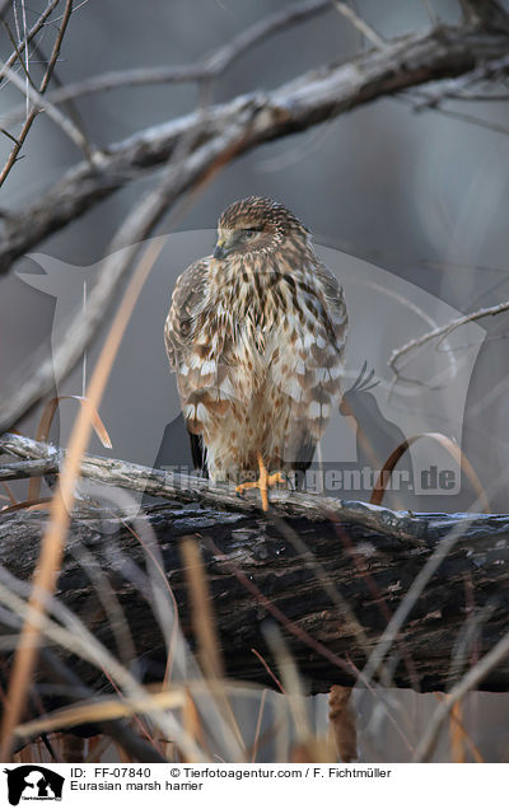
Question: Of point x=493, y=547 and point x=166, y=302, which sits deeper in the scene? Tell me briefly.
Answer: I'd go with point x=166, y=302.

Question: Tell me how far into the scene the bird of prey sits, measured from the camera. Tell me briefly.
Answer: The depth is 114.2 centimetres.

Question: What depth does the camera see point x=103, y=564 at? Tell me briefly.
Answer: About 96.1 centimetres from the camera.

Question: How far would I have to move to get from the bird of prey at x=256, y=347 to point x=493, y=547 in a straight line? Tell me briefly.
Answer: roughly 36.7 centimetres

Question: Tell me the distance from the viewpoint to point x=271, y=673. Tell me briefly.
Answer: It's roughly 97.8 centimetres from the lens.

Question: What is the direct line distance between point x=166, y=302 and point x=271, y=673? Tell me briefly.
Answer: Close to 49.1 centimetres.

